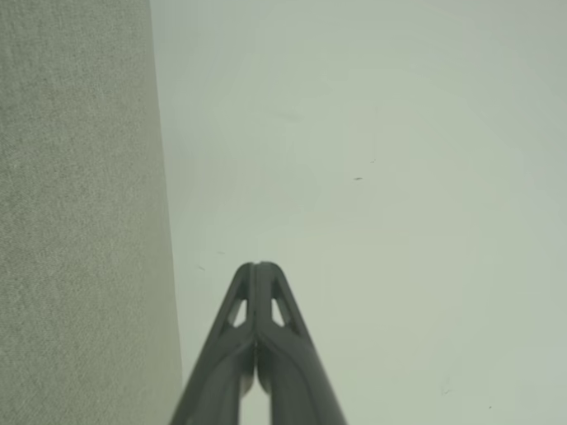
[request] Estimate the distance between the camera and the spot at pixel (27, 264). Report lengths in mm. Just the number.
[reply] 165
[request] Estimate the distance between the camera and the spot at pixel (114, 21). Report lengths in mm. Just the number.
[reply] 233
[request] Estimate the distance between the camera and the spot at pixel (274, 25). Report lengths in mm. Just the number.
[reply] 498
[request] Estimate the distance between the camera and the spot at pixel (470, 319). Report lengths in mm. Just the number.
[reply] 670
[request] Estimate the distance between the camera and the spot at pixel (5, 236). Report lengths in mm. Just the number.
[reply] 151
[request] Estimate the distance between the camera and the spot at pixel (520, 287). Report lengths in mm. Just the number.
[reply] 643
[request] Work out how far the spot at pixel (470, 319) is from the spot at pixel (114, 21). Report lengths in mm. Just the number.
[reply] 660
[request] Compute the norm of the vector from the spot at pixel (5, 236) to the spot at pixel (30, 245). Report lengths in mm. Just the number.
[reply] 16
